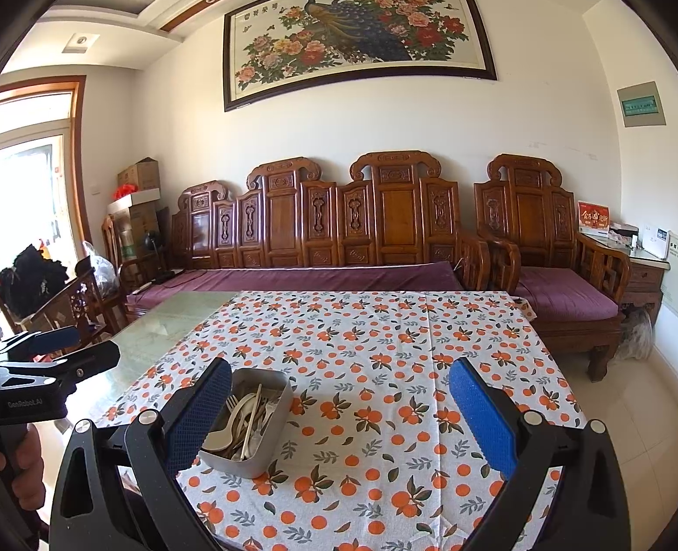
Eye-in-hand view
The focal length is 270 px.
Where along the depth axis is pixel (x=477, y=350), counting from the camera? Answer in centimeters. Spell it out.
Answer:
Fifty-four centimetres.
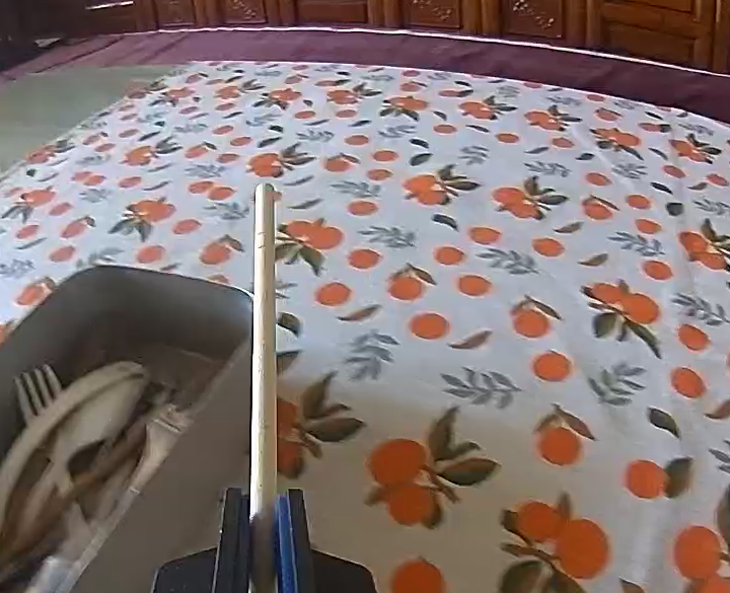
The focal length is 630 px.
Where along the depth axis is pixel (x=120, y=271), counting from the camera? Answer in centimeters. Spell it out.
Answer:
Thirty-one centimetres.
